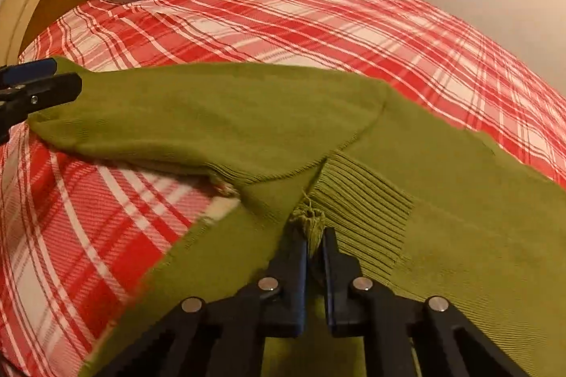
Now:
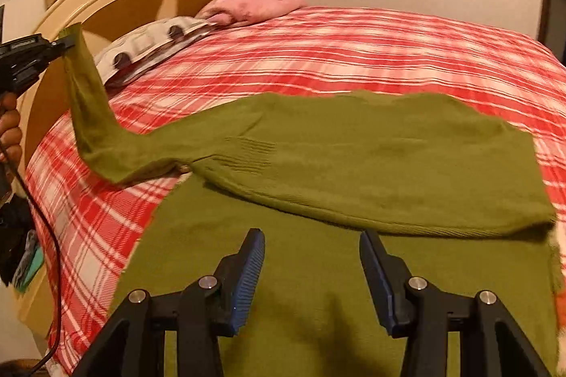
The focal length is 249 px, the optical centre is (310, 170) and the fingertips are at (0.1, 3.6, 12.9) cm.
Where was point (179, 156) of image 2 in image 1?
[218, 153]
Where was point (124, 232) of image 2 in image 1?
[83, 271]
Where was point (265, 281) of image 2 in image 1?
out of view
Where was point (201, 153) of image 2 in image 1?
[258, 159]
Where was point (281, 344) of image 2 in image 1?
out of view
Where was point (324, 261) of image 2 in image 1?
out of view
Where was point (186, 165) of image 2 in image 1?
[232, 186]
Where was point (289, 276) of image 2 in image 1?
out of view
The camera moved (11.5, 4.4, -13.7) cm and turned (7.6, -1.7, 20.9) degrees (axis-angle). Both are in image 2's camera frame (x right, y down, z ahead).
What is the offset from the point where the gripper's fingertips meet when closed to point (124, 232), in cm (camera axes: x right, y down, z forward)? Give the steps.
Match in image 1: (83, 271)
Lens distortion: too large to triangulate
Depth by eye ≈ 22.2 cm
Right of the camera ≈ -21.7 cm
Down from the camera ≈ 7.2 cm
From the fingertips = (right, down, depth) - fingertips = (-21.7, 7.2, 22.2) - (0.1, 3.6, 12.9) = (-21.8, 3.6, 9.3) cm
Between the fingers? no
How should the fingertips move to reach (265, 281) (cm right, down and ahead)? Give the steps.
Match in image 1: out of view, so can't triangulate
Depth by eye ≈ 16.9 cm
Right of the camera ≈ -3.4 cm
Down from the camera ≈ 8.3 cm
From the fingertips = (right, down, depth) - fingertips = (-3.4, 8.3, 16.9) - (0.1, 3.6, 12.9) = (-3.5, 4.7, 4.0) cm
Between the fingers? no
